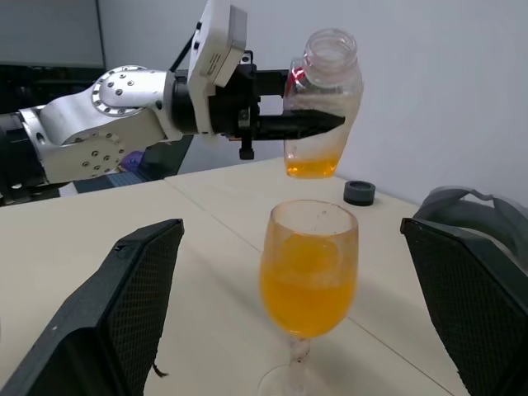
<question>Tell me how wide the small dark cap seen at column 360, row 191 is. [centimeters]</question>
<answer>roughly 6.2 centimeters</answer>
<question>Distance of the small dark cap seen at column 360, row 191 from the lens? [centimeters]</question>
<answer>Looks like 66.8 centimeters.</answer>
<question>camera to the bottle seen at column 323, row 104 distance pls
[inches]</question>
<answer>Around 10.0 inches.</answer>
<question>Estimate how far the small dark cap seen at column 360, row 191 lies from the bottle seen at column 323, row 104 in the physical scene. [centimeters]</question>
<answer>I get 44.7 centimeters.</answer>
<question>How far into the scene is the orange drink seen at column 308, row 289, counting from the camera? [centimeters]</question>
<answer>That's 21.6 centimeters.</answer>
